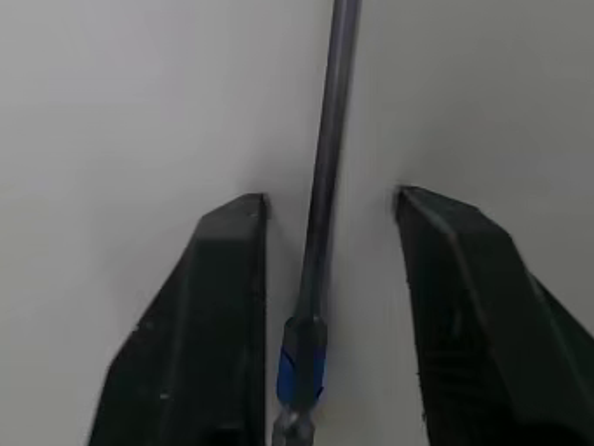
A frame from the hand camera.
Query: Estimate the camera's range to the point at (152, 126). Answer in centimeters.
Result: approx. 9.8 centimeters
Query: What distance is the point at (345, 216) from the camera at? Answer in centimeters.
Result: approx. 10.2 centimeters
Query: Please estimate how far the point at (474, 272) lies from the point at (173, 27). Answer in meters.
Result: approx. 0.052 meters
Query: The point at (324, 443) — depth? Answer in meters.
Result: approx. 0.110 meters
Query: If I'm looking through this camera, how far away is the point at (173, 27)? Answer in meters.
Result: approx. 0.094 meters
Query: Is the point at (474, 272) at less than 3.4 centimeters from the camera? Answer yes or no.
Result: no
